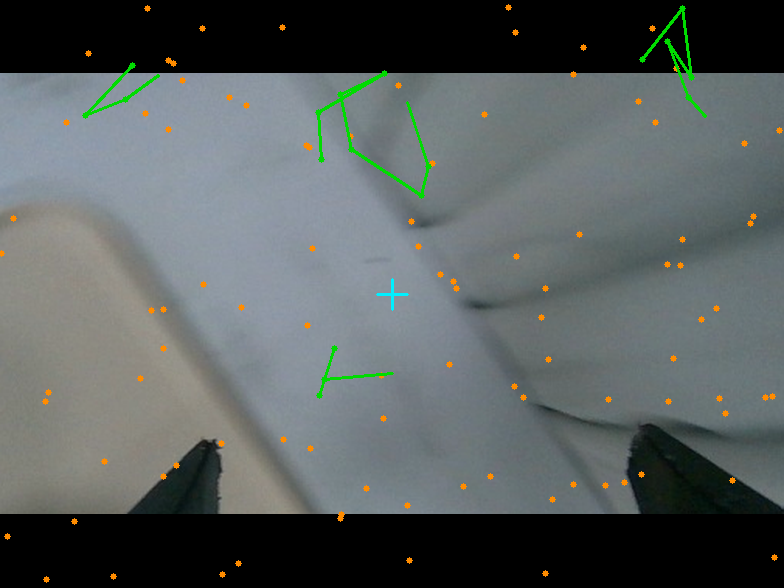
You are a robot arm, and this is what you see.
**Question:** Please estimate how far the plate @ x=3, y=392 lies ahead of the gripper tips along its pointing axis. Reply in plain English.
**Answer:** About 0.124 m, forward only.

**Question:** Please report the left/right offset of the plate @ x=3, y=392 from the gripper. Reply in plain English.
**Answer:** Best guess: 0.149 m left.

